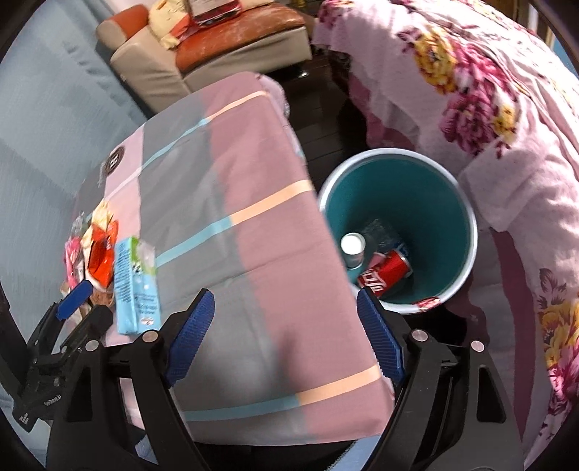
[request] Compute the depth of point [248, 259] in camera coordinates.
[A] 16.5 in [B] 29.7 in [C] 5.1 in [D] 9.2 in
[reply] [D] 9.2 in
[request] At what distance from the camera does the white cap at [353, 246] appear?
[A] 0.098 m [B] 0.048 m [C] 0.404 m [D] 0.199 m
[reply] [C] 0.404 m
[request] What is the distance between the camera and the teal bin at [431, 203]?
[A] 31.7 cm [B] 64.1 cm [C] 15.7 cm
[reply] [A] 31.7 cm
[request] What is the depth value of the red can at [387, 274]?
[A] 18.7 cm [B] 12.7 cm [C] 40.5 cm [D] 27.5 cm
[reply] [C] 40.5 cm
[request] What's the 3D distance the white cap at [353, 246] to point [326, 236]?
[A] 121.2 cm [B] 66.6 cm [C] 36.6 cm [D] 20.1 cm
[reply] [D] 20.1 cm
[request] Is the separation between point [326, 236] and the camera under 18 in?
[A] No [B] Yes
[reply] [B] Yes
